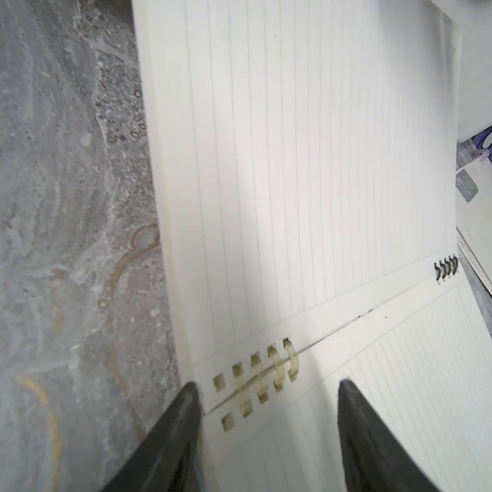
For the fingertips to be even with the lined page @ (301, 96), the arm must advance 8.2 cm.
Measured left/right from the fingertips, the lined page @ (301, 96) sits 1.2 cm right.
